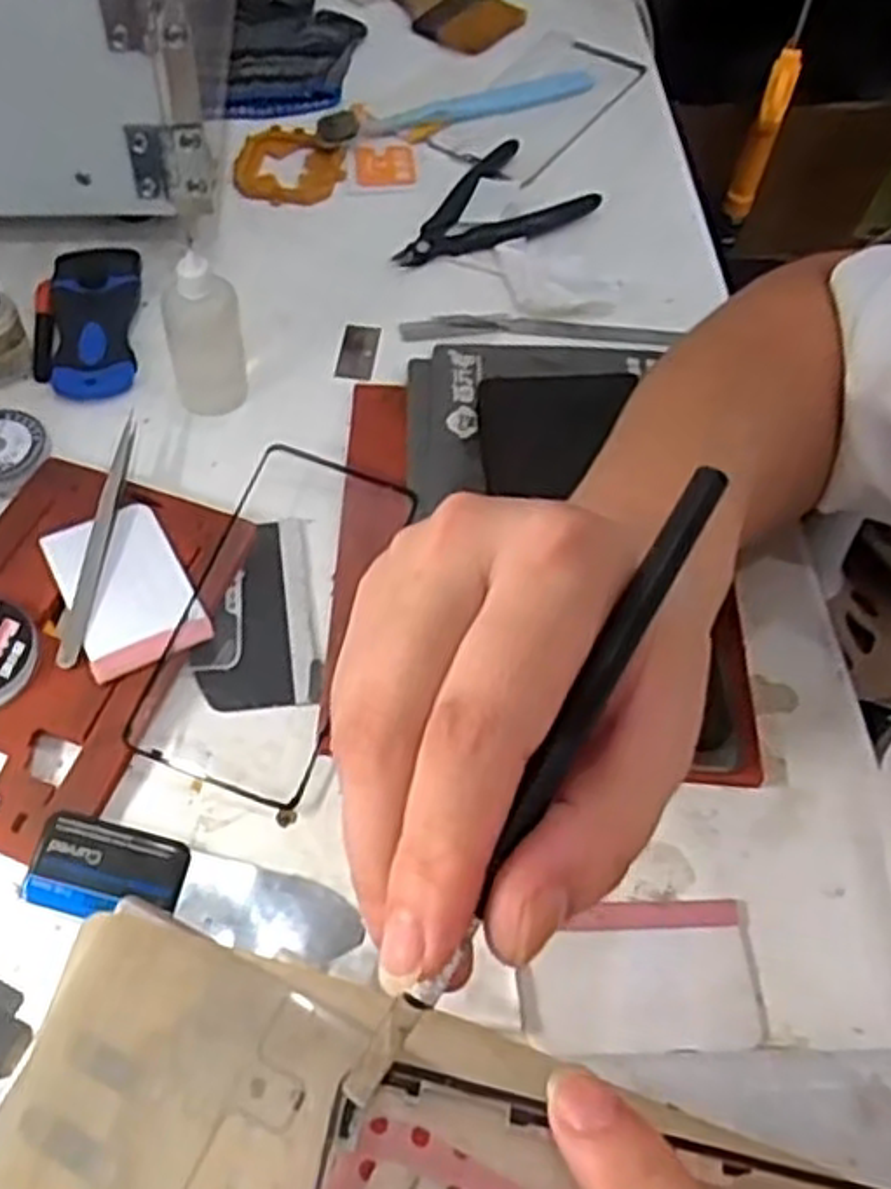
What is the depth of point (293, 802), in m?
0.41
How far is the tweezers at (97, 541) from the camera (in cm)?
44.1
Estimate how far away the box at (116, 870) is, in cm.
36.6
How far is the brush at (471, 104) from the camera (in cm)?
61.8
